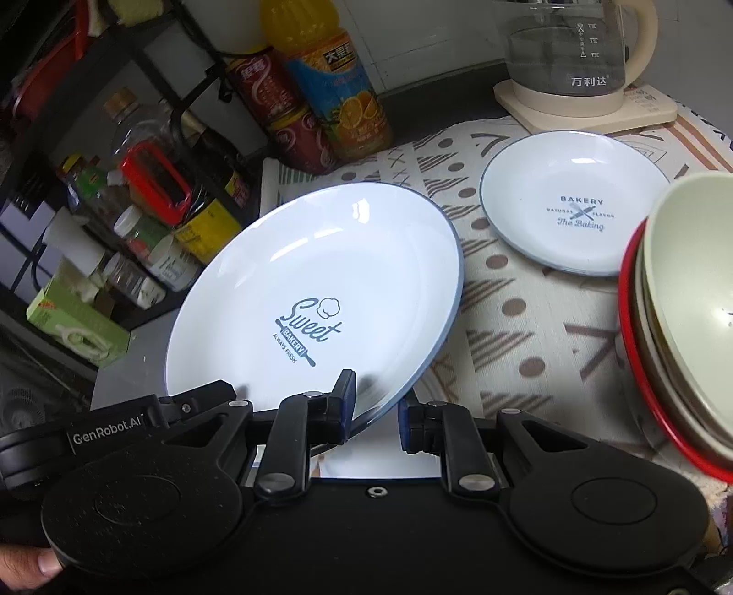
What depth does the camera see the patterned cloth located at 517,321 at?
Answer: Approximately 22.6cm.
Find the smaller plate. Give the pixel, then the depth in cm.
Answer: 572,201, 25.6cm
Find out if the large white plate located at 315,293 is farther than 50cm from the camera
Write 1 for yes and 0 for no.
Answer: 0
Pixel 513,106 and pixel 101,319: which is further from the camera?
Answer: The farther one is pixel 101,319.
